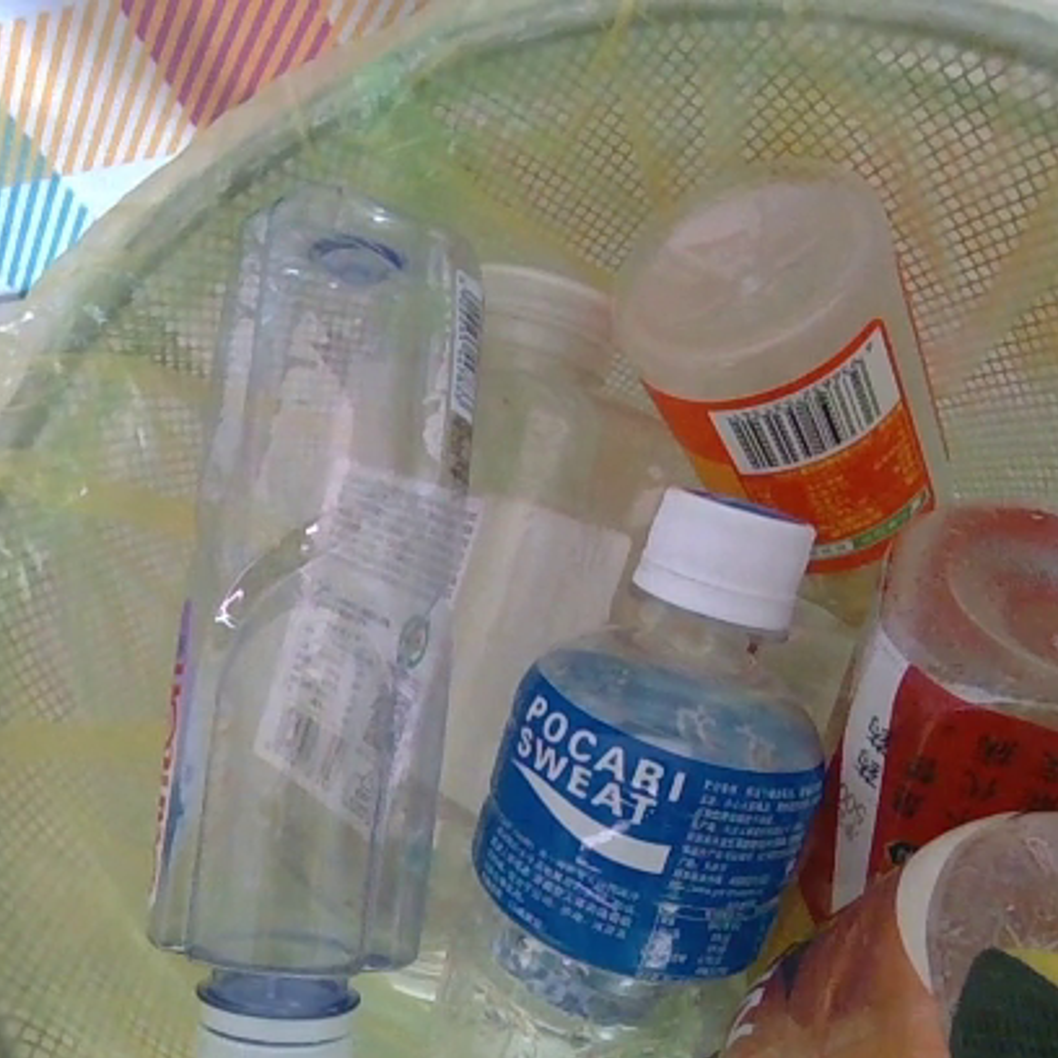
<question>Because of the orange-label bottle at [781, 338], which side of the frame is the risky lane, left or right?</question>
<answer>right</answer>
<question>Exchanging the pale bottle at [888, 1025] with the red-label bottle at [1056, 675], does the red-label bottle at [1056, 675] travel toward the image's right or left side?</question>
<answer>left</answer>
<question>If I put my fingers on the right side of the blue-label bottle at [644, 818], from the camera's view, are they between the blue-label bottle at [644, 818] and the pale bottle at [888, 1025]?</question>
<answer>yes</answer>
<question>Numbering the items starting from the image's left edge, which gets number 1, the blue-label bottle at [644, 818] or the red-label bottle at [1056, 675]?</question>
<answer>the blue-label bottle</answer>
